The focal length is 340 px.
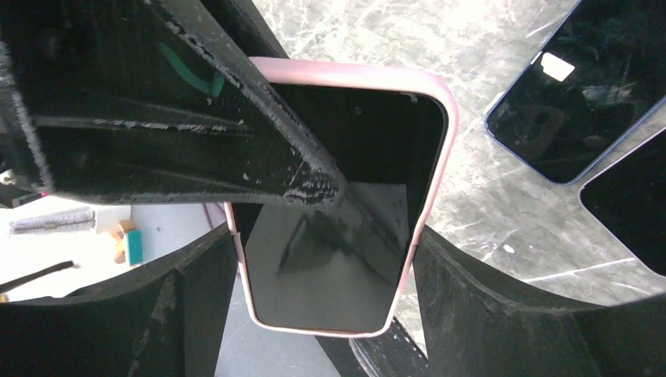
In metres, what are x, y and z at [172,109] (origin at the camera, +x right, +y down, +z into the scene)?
(-0.041, -0.019, 0.083)

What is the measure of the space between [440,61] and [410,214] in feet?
0.63

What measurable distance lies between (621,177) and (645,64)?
0.06 meters

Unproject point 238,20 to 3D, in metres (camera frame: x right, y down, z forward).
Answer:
(-0.028, -0.047, 0.095)

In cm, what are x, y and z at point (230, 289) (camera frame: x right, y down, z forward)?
(-4.2, 4.0, 13.1)

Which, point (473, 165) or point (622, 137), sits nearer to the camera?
point (622, 137)

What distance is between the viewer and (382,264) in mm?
138

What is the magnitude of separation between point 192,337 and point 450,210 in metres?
0.23

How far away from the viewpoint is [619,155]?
0.20 m

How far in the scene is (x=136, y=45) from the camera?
73mm

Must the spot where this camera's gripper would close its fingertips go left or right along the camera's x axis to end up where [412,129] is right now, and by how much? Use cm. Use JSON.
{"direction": "right", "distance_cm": 2.7}

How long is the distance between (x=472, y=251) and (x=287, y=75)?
23.5 centimetres

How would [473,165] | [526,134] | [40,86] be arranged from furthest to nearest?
[473,165], [526,134], [40,86]

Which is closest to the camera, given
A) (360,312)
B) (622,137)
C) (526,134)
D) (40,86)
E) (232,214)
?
(40,86)

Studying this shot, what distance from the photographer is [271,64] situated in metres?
0.09

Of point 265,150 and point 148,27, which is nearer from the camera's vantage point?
point 148,27

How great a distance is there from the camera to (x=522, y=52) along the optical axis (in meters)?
0.23

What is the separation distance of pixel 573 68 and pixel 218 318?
239 millimetres

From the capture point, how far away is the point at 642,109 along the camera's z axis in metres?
0.19

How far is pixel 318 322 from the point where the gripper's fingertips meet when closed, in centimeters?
4.8

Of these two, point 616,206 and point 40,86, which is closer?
point 40,86

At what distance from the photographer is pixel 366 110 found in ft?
0.32

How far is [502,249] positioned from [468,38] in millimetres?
161

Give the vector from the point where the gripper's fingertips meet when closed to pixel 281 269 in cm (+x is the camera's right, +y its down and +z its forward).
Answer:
(-1.8, 1.6, -0.7)

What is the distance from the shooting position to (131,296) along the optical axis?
71 millimetres

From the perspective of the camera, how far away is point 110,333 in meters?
0.06

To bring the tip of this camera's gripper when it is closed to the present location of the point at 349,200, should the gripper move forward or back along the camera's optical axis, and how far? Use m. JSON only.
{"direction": "back", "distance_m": 0.030}
